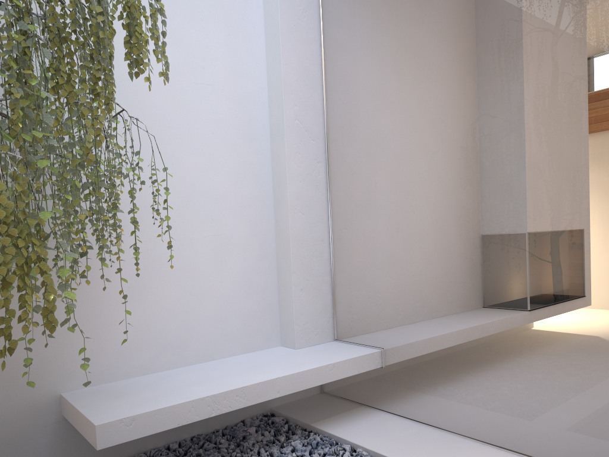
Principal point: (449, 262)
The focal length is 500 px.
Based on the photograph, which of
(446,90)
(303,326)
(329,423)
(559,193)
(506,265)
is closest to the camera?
(559,193)

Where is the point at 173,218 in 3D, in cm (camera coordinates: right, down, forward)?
(-152, -24, 279)

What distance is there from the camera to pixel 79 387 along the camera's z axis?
2490mm

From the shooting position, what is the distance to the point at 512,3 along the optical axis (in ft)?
7.34

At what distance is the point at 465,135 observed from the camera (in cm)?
247

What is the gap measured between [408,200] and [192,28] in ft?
5.25

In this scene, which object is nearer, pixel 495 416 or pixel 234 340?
pixel 495 416

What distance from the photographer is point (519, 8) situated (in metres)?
2.21

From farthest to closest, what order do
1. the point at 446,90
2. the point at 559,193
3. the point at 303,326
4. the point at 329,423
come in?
the point at 303,326
the point at 329,423
the point at 446,90
the point at 559,193

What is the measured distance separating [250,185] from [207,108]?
0.50 metres

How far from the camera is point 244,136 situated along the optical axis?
308 cm

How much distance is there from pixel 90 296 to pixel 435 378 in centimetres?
181

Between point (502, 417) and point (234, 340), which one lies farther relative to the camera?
point (234, 340)

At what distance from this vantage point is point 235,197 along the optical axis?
3047mm

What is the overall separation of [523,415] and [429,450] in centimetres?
51

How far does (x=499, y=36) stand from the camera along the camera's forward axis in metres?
2.29

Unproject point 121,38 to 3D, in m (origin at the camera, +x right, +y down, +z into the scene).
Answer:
(-1.70, -1.16, 2.60)

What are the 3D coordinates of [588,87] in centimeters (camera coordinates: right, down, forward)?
(56, -70, 201)

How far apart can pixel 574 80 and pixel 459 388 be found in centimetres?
157

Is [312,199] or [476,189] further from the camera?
[312,199]

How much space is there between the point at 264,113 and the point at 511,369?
2.23 metres

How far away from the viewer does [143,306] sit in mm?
2690

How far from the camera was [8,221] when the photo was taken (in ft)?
3.75
